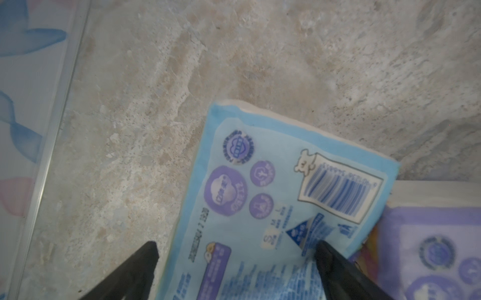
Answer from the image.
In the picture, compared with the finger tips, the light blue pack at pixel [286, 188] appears higher.
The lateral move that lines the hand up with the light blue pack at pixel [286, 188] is 1in right.
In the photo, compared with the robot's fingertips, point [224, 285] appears lower.
